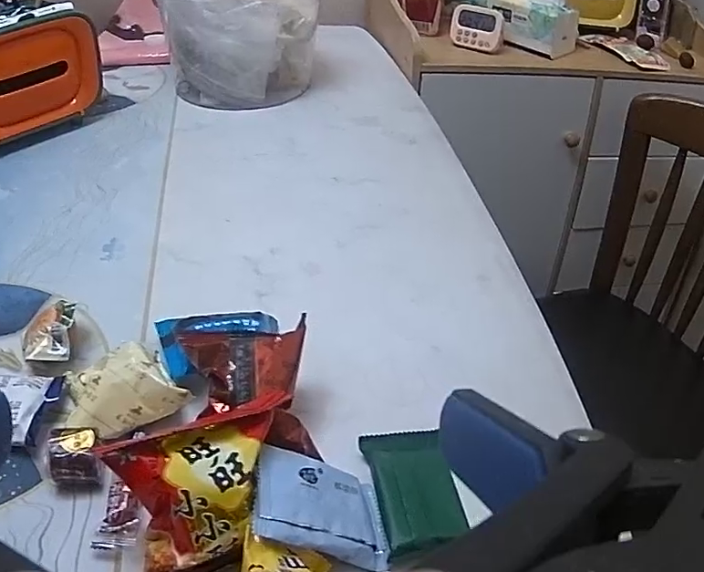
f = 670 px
1. Which of point [336, 238] and point [657, 391] is the camera farther from?
Point [657, 391]
2. Which of point [151, 501] and point [306, 95] is the camera farther from?
Point [306, 95]
3. Tell me the distance from the camera to point [697, 73].
977 mm
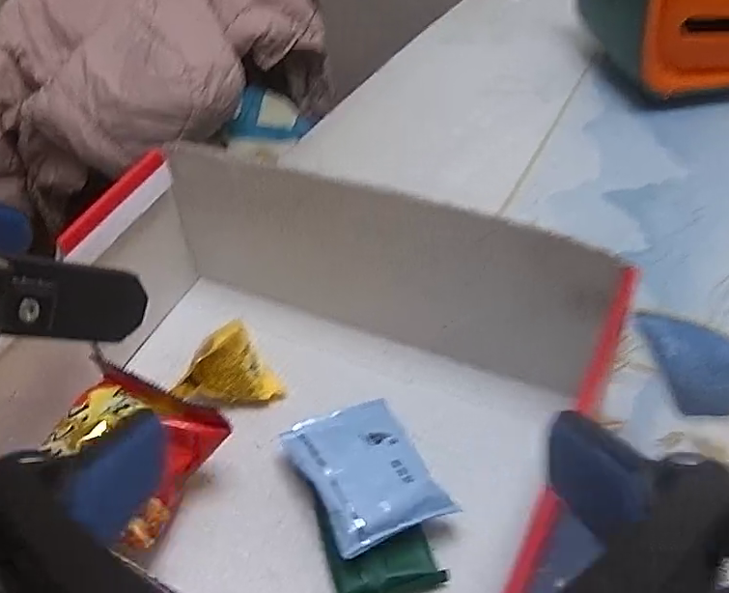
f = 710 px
4. Which of point [328, 314] and point [145, 144] is the camera farther from?
Point [145, 144]
5. Which of point [378, 155] and point [449, 1] is the camera farther from?
Point [449, 1]
6. Tell me the distance from the camera to point [491, 70].
648 mm
